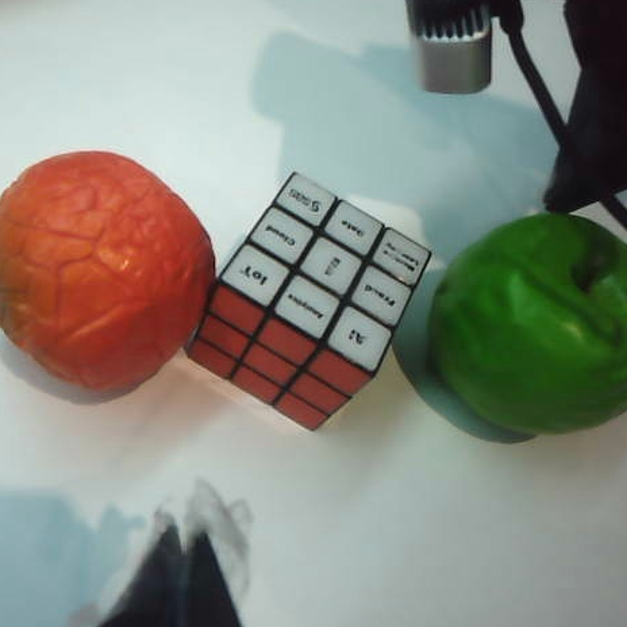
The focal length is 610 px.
### Which half of the picture (right or left) would you mask so that the green apple stays visible?
left

### Which side edge of the image, left or right, would the green apple reach if pushed sideways along the longest route out?
left

### If I want a cropped picture showing the orange fruit @ <93, 266> without the cube @ <307, 303>, should I cut from the right or left side?
right

### Is pulling the cube @ <307, 303> to the right in the photo a way to move it away from the orange fruit @ <93, 266>?
yes

